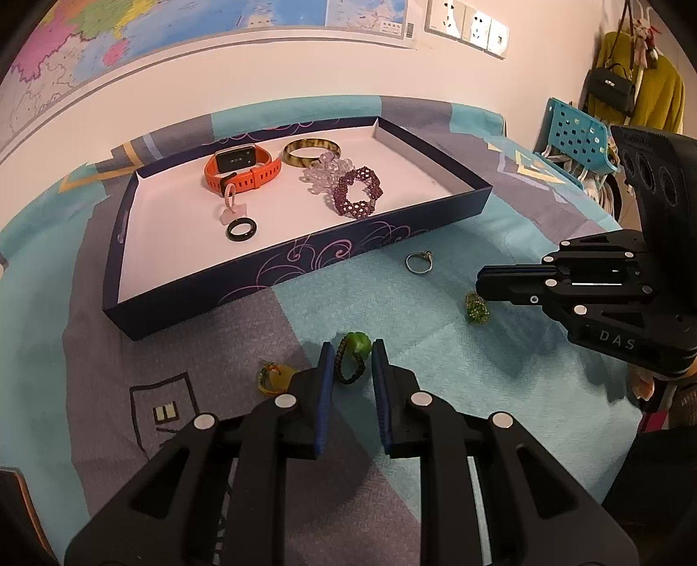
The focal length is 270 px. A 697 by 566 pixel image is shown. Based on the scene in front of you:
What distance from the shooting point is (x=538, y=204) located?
0.262m

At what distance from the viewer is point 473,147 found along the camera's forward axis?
351 mm

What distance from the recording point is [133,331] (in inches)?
4.42

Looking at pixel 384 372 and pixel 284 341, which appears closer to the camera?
pixel 384 372

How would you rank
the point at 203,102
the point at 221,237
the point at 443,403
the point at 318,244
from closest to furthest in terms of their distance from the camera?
the point at 443,403 < the point at 318,244 < the point at 221,237 < the point at 203,102

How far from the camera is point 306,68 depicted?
0.910 ft

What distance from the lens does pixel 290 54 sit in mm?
251

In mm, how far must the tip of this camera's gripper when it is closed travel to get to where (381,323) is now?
25

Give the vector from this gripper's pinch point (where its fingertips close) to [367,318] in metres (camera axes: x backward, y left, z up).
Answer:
(-0.016, -0.009, 0.014)

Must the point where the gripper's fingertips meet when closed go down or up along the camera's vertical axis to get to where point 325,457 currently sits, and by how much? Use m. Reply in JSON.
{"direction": "down", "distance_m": 0.042}

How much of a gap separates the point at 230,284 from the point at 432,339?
113 mm

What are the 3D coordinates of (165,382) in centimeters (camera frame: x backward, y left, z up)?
(-10.7, 9.6, -5.3)

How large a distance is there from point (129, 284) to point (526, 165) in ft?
1.741

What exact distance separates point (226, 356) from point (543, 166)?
1.788 feet

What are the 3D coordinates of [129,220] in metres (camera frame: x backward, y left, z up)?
(-0.158, 0.181, 0.049)

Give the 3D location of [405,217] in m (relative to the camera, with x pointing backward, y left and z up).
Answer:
(-0.169, -0.036, 0.041)

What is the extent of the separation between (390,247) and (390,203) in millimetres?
53

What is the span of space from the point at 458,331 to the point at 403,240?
0.078 m

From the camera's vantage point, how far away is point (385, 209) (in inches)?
8.27

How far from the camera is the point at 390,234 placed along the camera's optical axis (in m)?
0.175

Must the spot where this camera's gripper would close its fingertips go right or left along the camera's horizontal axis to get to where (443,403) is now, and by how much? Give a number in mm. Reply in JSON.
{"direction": "right", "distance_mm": 29}

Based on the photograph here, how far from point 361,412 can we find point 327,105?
1.221 ft

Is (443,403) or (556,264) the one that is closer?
(443,403)

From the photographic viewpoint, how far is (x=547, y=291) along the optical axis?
11.4cm

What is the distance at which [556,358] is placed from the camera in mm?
134

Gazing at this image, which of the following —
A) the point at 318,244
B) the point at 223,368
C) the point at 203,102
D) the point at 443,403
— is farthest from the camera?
the point at 203,102
